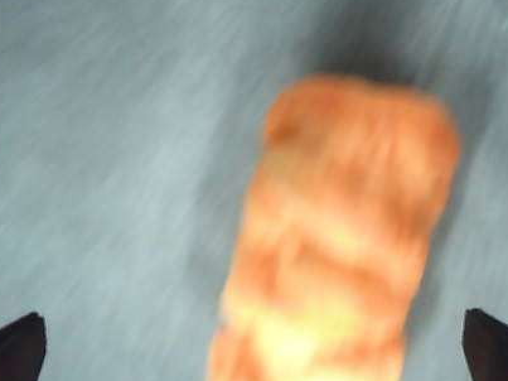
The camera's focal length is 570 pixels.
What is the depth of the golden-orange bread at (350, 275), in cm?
16.6
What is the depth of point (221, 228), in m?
0.211
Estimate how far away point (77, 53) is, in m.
0.218
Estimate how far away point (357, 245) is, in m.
0.154
